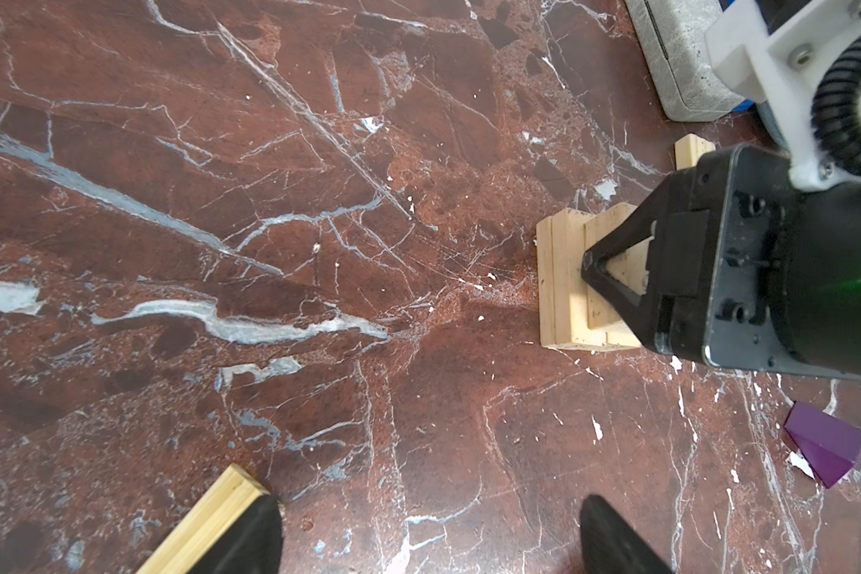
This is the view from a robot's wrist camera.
<question>Would the pale wood block at (x=237, y=491) need a longer hook than the purple block at (x=829, y=441) to pull it in to the camera?</question>
<answer>No</answer>
<question>Which piece, right or left, would the pale wood block at (x=237, y=491) land in if the picture were sliced top to bottom at a point between the purple block at (x=829, y=441) and the pale wood block at (x=237, y=491)?</question>
<answer>Left</answer>
<question>If a tool must reach the pale wood block at (x=237, y=491) from the side not facing the purple block at (x=829, y=441), is that left or right, from the camera's view?</question>
<answer>Left</answer>
